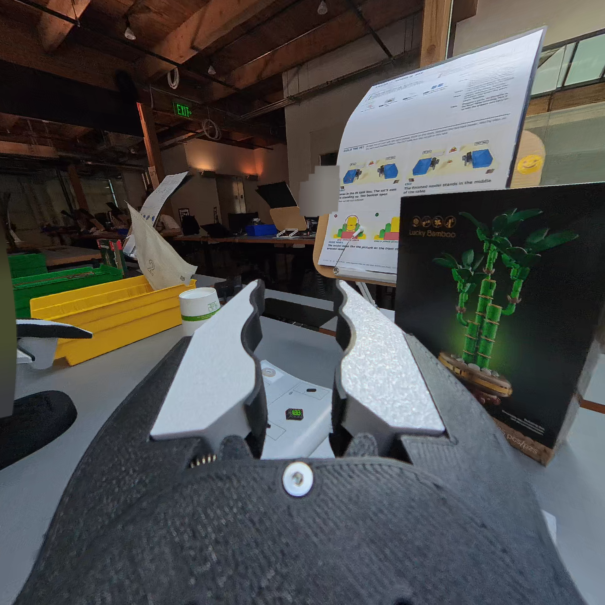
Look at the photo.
Find the depth of pixel (359, 34).
A) 3015 centimeters
B) 354 centimeters
C) 1476 centimeters
D) 723 centimeters
B
Quick one: depth of pixel (169, 443)?
A) 3 centimeters
B) 6 centimeters
C) 4 centimeters
B
From where this photo was taken, how far away is pixel (137, 236)?
A) 67 centimeters
B) 146 centimeters
C) 14 centimeters
D) 31 centimeters
A
How much farther from the camera is the booklet at (294, 409) than pixel (577, 361)?
A) 6 centimeters
B) 17 centimeters
C) 12 centimeters
D) 8 centimeters
C
Compute the depth of pixel (499, 357) in camera coordinates.
A) 19 centimeters
B) 26 centimeters
B
What's the range from the camera to pixel (413, 198)?
A) 30 centimeters
B) 133 centimeters
C) 279 centimeters
D) 63 centimeters
A
Please estimate how far pixel (413, 198) lies from pixel (577, 361).
A) 55 centimeters
B) 35 centimeters
C) 89 centimeters
D) 22 centimeters
D
What's the distance to pixel (386, 170) from the camera position?
A) 95 centimeters
B) 21 centimeters
C) 45 centimeters
C
